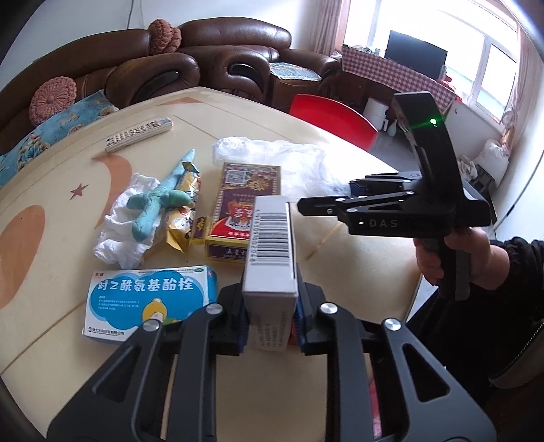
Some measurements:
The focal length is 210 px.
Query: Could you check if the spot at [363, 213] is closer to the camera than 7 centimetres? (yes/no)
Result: No
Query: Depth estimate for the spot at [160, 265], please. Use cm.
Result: Roughly 16.9 centimetres
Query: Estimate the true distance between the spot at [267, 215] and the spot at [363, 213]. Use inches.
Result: Roughly 2.8 inches
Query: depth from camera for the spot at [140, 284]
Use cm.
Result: Roughly 13.0 centimetres
